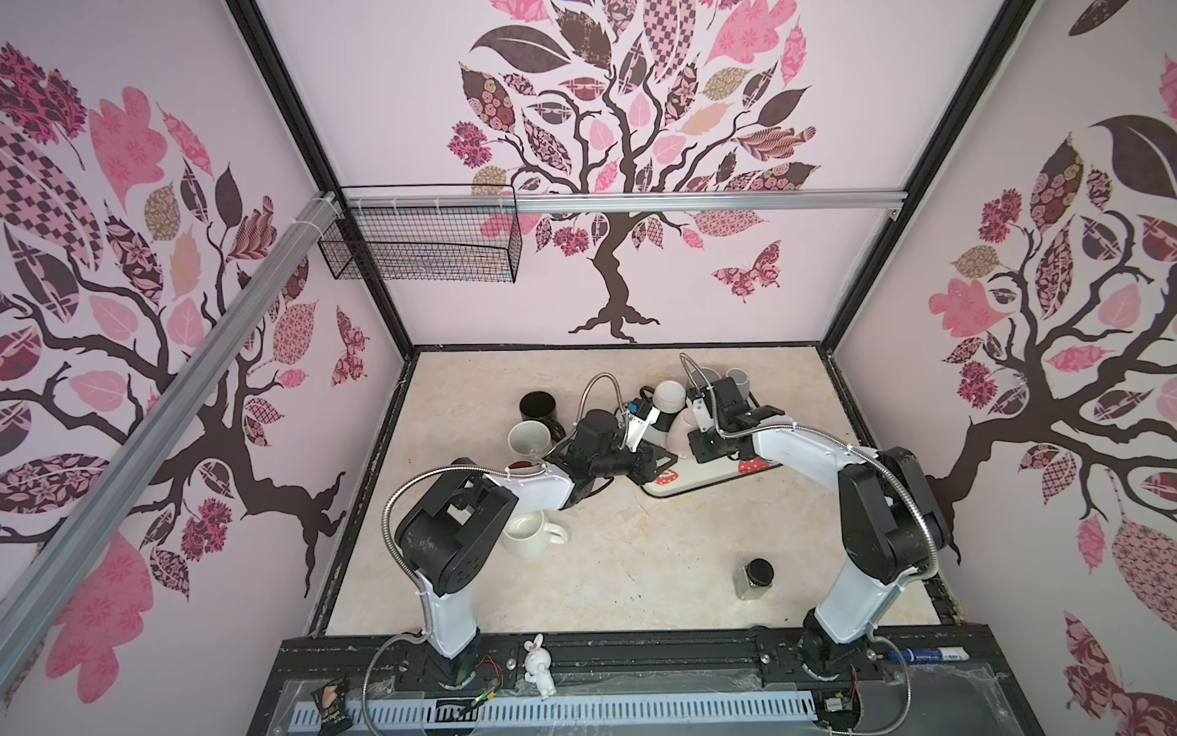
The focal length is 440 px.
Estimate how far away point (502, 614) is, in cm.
80.7
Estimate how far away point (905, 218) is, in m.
0.96
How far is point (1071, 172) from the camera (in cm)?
63.9
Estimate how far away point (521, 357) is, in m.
1.21
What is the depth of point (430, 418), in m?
1.08
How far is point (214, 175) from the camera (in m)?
0.65
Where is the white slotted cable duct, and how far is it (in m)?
(790, 706), 0.721 m
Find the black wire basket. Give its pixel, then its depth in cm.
(401, 232), 96.2 cm
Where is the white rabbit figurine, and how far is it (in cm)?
(538, 657), 73.6 cm
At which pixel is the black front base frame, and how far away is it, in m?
(907, 679), 0.730 m
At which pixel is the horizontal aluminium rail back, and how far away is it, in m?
(602, 201), 0.945 m
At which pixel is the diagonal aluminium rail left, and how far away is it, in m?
(323, 211), 0.845 m
